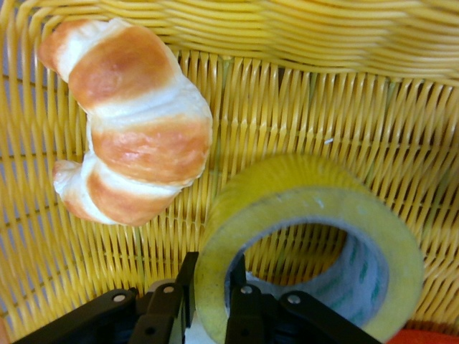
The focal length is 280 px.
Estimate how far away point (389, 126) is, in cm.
15.2
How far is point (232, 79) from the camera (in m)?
0.15
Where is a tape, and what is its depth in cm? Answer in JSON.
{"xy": [315, 193], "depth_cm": 11.1}
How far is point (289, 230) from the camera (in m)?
0.18
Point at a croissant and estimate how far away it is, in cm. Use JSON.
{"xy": [129, 122], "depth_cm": 10.9}
